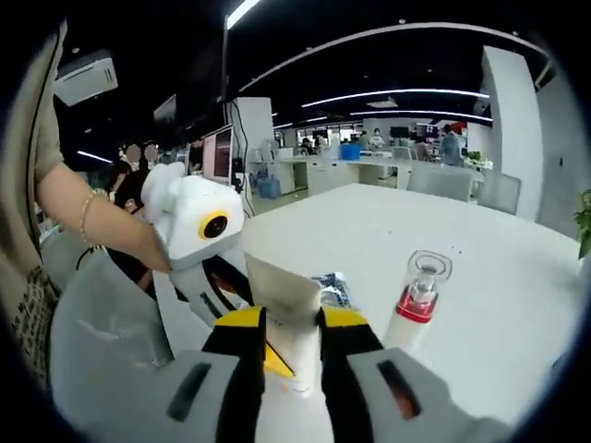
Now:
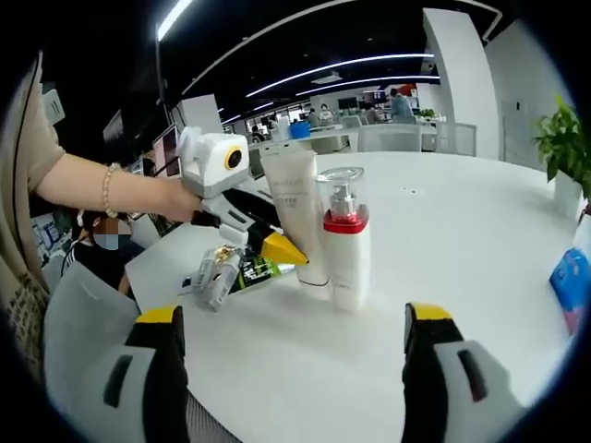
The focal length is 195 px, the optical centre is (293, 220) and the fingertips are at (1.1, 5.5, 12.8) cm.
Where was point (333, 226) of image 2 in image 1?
[407, 313]
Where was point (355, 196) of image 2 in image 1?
[436, 289]
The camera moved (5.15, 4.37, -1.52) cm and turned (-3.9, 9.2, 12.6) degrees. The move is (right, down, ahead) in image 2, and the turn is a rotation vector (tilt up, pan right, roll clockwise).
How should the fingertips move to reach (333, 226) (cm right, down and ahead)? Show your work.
Match in image 1: (407, 313)
Lens distortion: too large to triangulate
Depth: about 16.4 cm
Right of the camera = (x - centre x) * depth / focal length = (333 - 293) * 16.4 / 195 = 3.4 cm
Down from the camera = (y - centre y) * depth / focal length = (226 - 220) * 16.4 / 195 = 0.5 cm
Offset = (right, down, depth) - fingertips = (3.4, 0.5, 16.4) - (1.1, 5.5, 12.8) = (2.3, -5.0, 3.6) cm
Between the fingers? no
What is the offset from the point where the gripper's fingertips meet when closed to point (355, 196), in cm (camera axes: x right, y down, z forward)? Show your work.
Match in image 1: (436, 289)
Lens distortion: too large to triangulate
Depth: about 15.7 cm
Right of the camera: about 5.2 cm
Down from the camera: about -2.1 cm
Offset = (right, down, depth) - fingertips = (5.2, -2.1, 15.7) - (1.1, 5.5, 12.8) = (4.1, -7.6, 2.9) cm
Between the fingers? no
